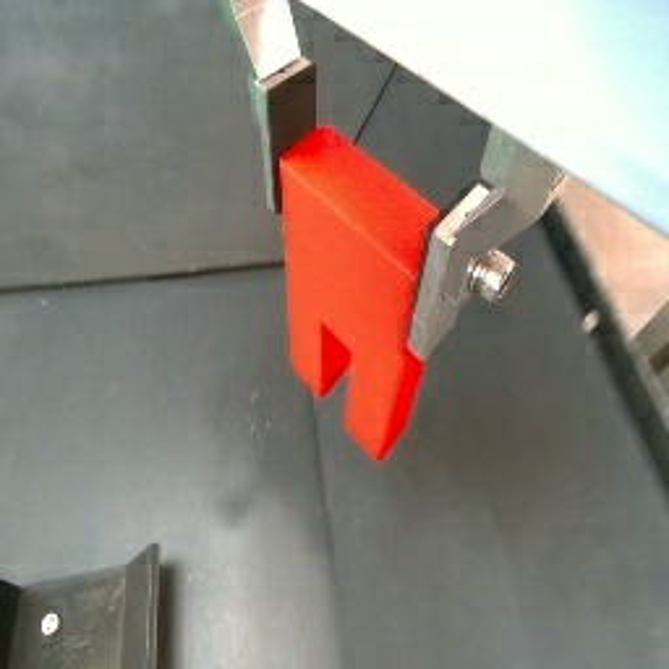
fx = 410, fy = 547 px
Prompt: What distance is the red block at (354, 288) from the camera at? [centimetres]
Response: From the lens, the red block at (354, 288) is about 15.6 cm away.

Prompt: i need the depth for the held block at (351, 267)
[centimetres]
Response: Relative to the camera, the held block at (351, 267) sits at a depth of 15.1 cm.

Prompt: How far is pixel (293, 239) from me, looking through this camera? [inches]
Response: The distance between the lens and pixel (293, 239) is 6.7 in.

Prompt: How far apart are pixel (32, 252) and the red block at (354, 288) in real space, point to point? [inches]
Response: The 3D distance between pixel (32, 252) and the red block at (354, 288) comes to 14.6 in.

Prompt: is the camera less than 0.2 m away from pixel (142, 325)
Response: no

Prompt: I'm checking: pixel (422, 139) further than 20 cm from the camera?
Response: yes

